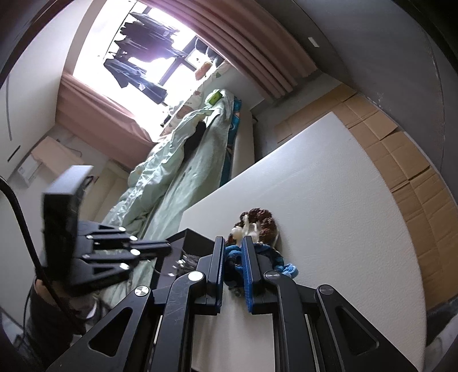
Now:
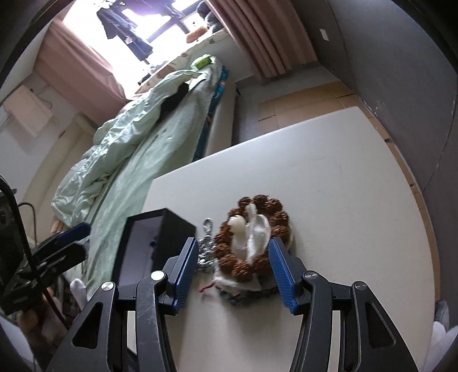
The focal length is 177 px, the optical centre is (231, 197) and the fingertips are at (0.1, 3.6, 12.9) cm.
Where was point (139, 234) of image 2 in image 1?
[171, 255]
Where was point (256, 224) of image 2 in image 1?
[249, 231]
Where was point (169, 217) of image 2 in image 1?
[189, 236]
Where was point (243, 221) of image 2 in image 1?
[240, 229]
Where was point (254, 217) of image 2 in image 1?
[248, 225]
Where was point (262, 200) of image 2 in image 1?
[255, 212]
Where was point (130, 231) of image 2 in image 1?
[164, 255]
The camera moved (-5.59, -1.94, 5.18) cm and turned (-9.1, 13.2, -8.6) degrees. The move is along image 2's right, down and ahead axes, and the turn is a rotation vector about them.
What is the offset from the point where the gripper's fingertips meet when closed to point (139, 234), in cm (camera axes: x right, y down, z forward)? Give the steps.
Match in image 1: (171, 255)
Lens distortion: too large to triangulate
Depth ≈ 23.7 cm
Right of the camera ≈ -13.9 cm
Down from the camera ≈ 5.6 cm
From the fingertips = (right, down, depth) - fingertips = (-13.9, 5.6, 23.7) - (0.1, 3.6, 12.9) = (-14.0, 2.0, 10.8) cm
Between the fingers? no
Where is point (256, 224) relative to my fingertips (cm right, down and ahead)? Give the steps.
Match in image 1: (249, 231)
Lens distortion: small
Without the rotation = (249, 231) rotated by (9.1, -13.2, 8.6) degrees = (205, 202)
Shift in x = 205 - 256 = -51 px
Pixels from centre = 205 - 231 = -26 px
Depth = (focal length · move right - pixels from centre · move ahead) / shift = (177 · (-5.59) - (-26) · 5.18) / (-51) = (-989.43 - (-134.68)) / (-51) = -854.75 / (-51) = 16.8 cm
Right of the camera = (x - centre x) · depth / focal length = (256 - 231) · 16.8 / 177 = 2.4 cm
Down from the camera = (y - centre y) · depth / focal length = (224 - 197) · 16.8 / 177 = 2.6 cm
From the fingertips = (right, down, depth) - fingertips = (2.4, 2.6, 16.8) - (0.1, 3.6, 12.9) = (2.3, -1.0, 3.9) cm
Between the fingers? no
